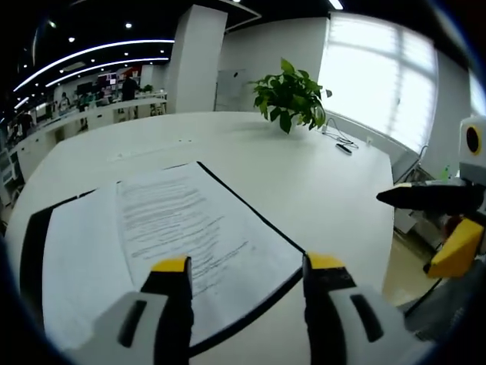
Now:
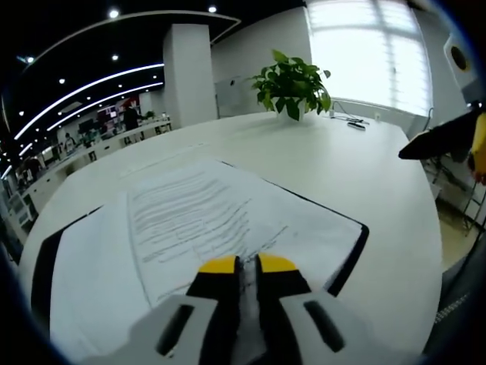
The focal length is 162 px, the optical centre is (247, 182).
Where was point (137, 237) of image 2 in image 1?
[126, 233]
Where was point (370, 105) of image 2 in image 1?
[365, 128]
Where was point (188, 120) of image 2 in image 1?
[183, 102]
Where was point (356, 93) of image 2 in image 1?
[354, 113]
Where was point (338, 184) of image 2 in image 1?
[303, 213]
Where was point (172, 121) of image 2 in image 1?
[168, 100]
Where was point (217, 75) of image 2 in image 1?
[223, 64]
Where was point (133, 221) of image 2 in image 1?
[122, 215]
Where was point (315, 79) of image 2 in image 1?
[315, 97]
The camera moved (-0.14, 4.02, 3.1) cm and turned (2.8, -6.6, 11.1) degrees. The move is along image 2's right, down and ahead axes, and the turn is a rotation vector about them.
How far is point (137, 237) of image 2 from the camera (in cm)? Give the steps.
Same point in image 1: (126, 233)
Lens distortion: too large to triangulate
Depth by eye ≈ 14.0 cm
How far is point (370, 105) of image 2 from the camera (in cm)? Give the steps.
Same point in image 1: (365, 128)
Lens distortion: too large to triangulate
Depth by eye ≈ 142.7 cm
